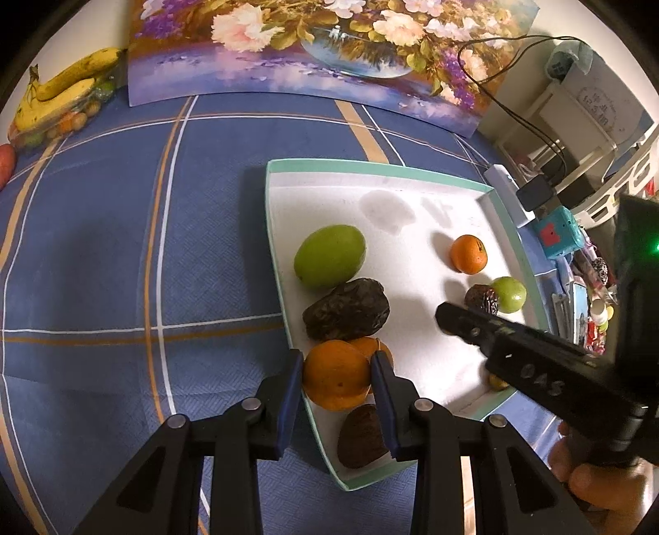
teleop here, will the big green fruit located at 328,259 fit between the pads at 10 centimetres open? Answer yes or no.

Yes

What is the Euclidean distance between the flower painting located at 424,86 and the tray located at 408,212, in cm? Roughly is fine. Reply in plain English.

The actual distance between the flower painting located at 424,86 and the tray located at 408,212 is close to 26 centimetres.

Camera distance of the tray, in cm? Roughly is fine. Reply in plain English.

The tray sits 23 centimetres from the camera.

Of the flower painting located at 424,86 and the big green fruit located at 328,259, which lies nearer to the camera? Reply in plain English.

Between the flower painting located at 424,86 and the big green fruit located at 328,259, the one that comes first in depth is the big green fruit.

